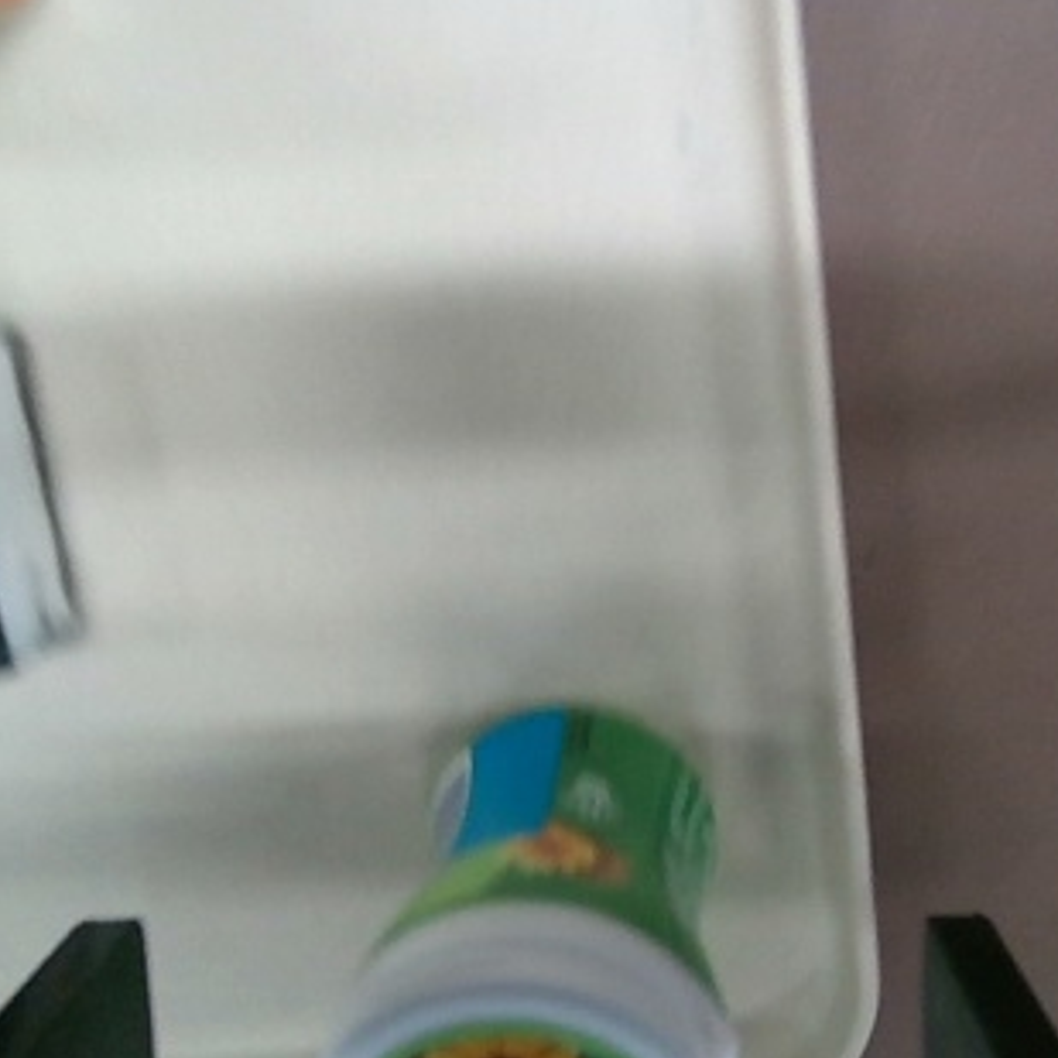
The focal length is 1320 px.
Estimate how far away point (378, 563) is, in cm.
22.8
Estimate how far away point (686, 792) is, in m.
0.223
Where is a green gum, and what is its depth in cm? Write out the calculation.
Position in the image: (535, 1015)
Edges: (354, 1001), (724, 1001)
Size in the image = 724 - 354 = 370 px
True size ~ 4.6 cm
Distance = focal length * true size / size in the image = 1320 * 4.6 / 370 = 16.4 cm
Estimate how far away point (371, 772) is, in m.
0.239
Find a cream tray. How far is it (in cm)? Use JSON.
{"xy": [381, 70], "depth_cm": 20.6}
